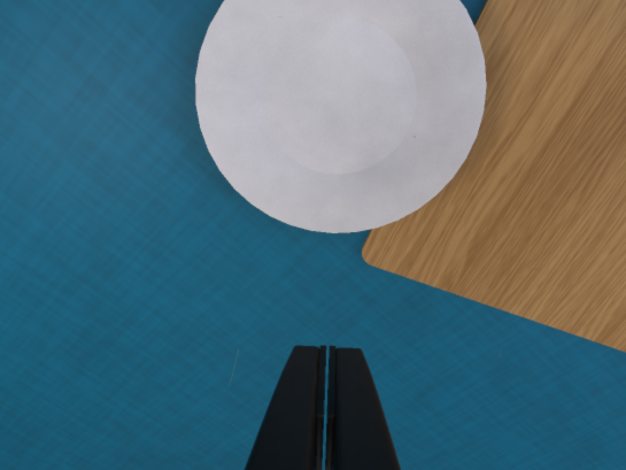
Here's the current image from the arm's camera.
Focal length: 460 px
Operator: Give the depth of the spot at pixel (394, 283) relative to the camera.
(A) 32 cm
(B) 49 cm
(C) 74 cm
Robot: A
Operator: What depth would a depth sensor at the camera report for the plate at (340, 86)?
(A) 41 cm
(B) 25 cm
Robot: B
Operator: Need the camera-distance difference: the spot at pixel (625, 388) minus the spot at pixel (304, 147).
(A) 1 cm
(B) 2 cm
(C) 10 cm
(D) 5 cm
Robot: C
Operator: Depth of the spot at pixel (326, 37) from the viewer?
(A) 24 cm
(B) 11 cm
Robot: A
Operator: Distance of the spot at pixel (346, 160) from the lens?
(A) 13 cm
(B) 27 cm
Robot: B
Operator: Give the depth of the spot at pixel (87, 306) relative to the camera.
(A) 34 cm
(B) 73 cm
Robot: A
